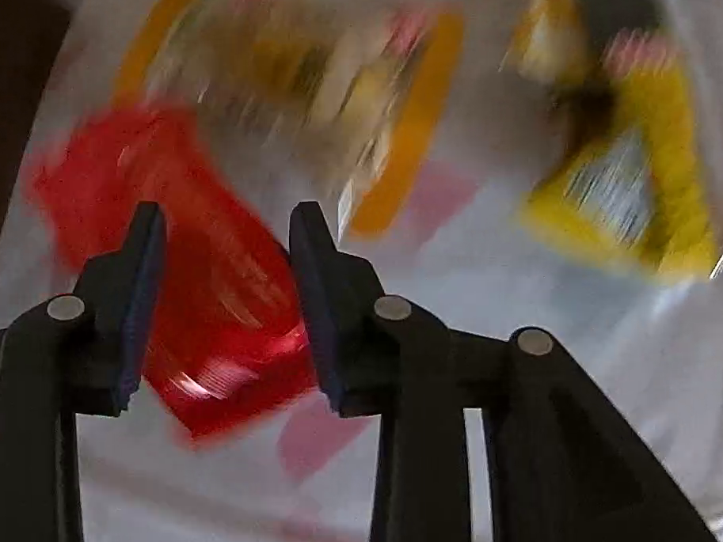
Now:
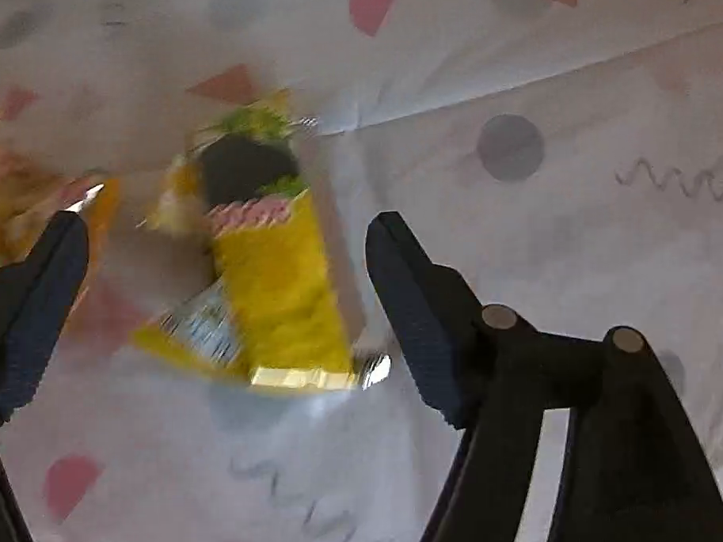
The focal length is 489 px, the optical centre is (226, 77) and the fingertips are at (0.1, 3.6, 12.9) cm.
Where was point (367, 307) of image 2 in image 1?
[721, 185]
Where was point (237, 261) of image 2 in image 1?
[647, 110]
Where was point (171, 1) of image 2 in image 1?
out of view
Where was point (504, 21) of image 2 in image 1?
out of view
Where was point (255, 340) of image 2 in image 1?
[672, 208]
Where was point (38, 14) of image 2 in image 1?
out of view
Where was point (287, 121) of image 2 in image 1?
out of view
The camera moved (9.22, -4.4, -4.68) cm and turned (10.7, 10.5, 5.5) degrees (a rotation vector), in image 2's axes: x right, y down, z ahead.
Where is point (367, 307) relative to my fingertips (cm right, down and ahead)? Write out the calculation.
Match in image 1: (721, 185)
Lens distortion: too large to triangulate
Depth by eye ≈ 16.4 cm
Right of the camera ≈ 5.3 cm
Down from the camera ≈ 8.7 cm
Offset = (right, down, depth) - fingertips = (5.3, 8.7, 16.4) - (0.1, 3.6, 12.9) = (5.2, 5.1, 3.5) cm
If I closed now, would that point be between the fingertips? no
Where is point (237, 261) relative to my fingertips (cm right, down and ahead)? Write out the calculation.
Match in image 1: (647, 110)
Lens distortion: too large to triangulate
Depth by eye ≈ 16.1 cm
Right of the camera ≈ 0.4 cm
Down from the camera ≈ 6.4 cm
Offset = (right, down, depth) - fingertips = (0.4, 6.4, 16.1) - (0.1, 3.6, 12.9) = (0.3, 2.8, 3.2) cm
If I closed now, would that point be between the fingertips? no
